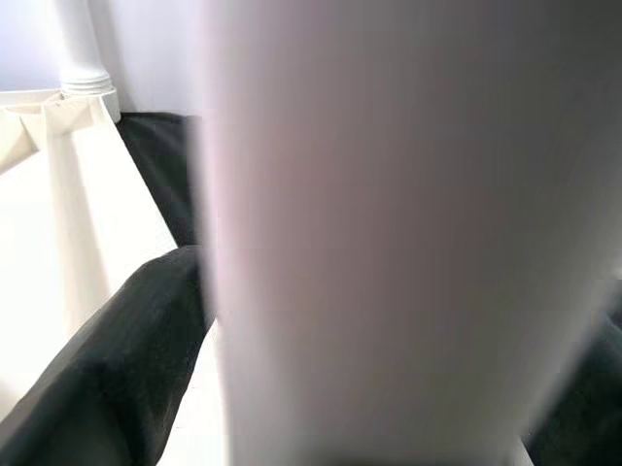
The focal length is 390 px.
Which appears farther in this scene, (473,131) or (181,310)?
(181,310)

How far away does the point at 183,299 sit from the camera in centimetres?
6.9

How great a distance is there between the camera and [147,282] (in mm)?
68

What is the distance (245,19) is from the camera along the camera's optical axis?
0.09 metres

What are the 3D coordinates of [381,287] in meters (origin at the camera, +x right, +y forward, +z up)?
(0.011, 0.057, -0.009)

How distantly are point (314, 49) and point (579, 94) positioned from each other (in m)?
0.03

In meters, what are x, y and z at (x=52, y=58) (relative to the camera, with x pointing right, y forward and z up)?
(-0.299, 0.462, 0.196)

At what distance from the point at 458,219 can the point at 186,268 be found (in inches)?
1.91

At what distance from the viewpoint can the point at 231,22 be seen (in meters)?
0.09

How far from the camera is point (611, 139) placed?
4.8 cm

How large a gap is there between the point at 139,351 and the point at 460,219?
4.9cm

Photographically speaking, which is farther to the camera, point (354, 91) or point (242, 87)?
point (242, 87)

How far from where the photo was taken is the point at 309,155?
0.189 ft

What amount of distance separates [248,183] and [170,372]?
0.03 metres

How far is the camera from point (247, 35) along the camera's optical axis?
8.5 cm

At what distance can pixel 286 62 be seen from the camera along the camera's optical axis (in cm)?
6.1

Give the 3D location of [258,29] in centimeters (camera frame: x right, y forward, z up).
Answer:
(-1.0, 8.2, 4.1)

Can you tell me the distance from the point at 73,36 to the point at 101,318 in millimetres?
515

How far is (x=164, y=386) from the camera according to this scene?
0.06 m

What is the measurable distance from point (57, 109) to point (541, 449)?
40.7 cm

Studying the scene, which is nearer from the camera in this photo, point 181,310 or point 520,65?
point 520,65
